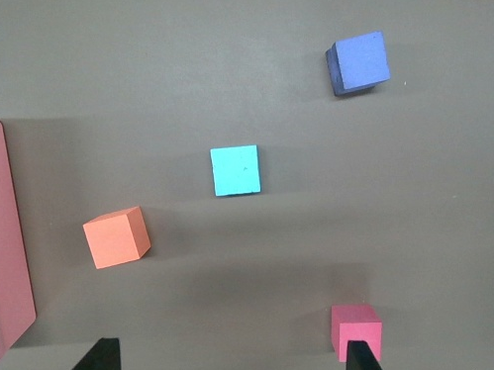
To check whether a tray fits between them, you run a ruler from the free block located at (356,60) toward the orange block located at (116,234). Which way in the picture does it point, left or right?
Left.
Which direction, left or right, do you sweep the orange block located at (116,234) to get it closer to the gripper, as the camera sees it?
Right.
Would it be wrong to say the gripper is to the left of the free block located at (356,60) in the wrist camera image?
No.
